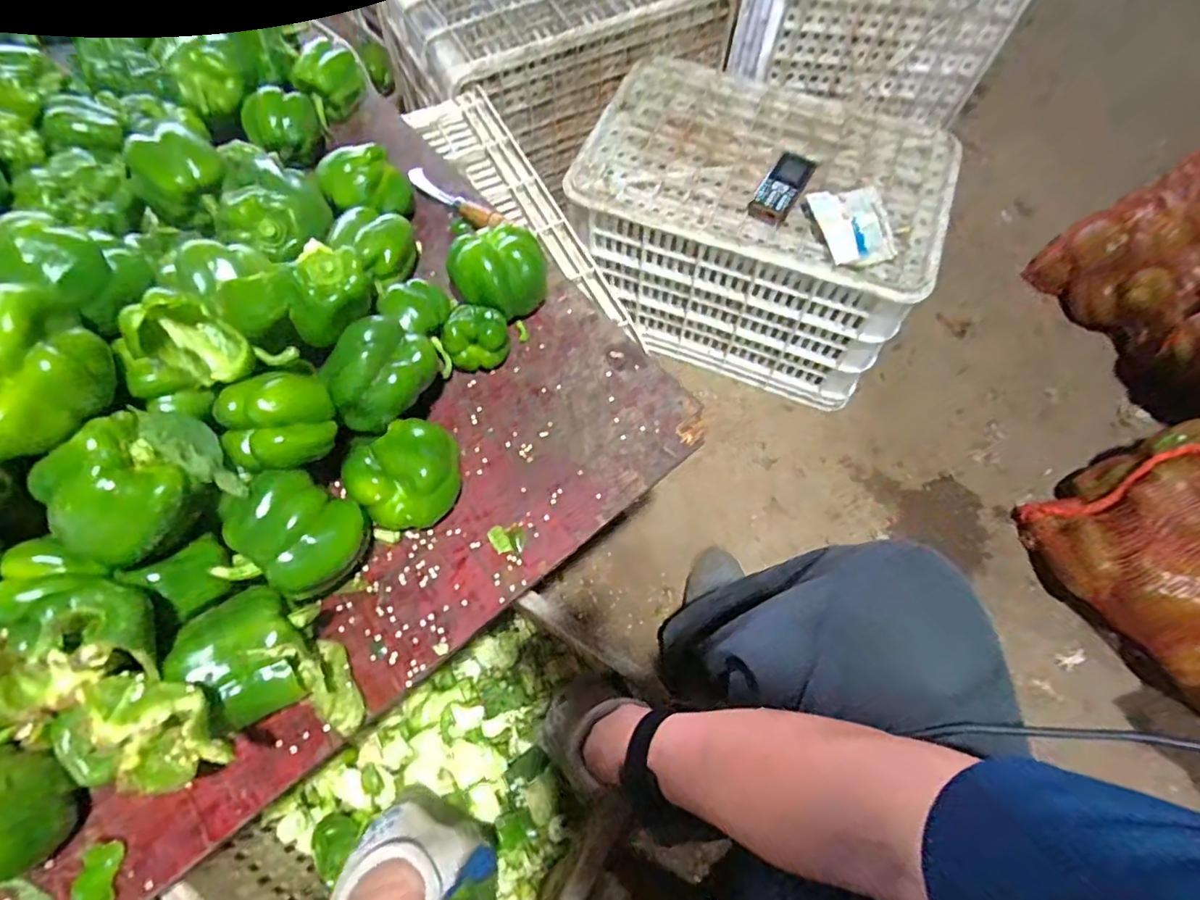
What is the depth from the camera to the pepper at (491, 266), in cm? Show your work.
Opposite edges: (446, 270), (547, 270)
True size across the view ≈ 10.3 cm
Size in pixels = 547 − 446 = 101 px
Focal length ≈ 570 px
Distance = focal length × true size ÷ size in pixels = 570 × 10.3 ÷ 101 = 58.1 cm
